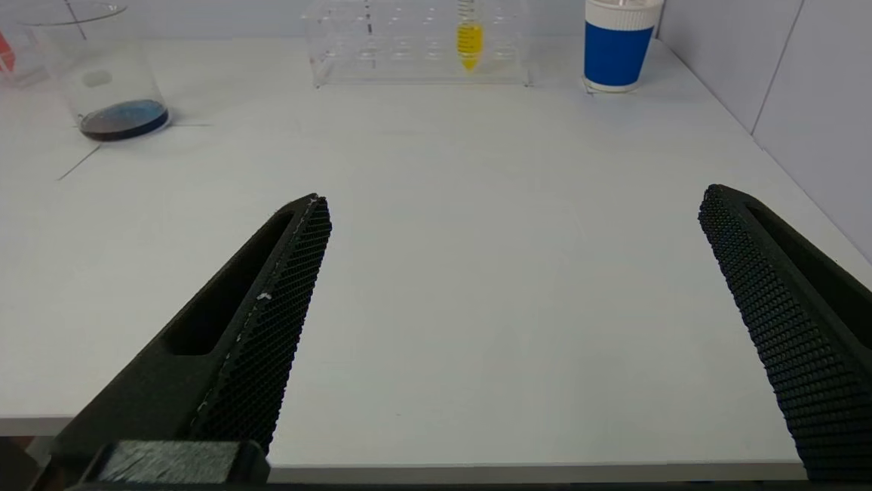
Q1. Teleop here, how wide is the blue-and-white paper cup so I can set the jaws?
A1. 6.3 cm

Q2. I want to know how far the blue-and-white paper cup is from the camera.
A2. 47.1 cm

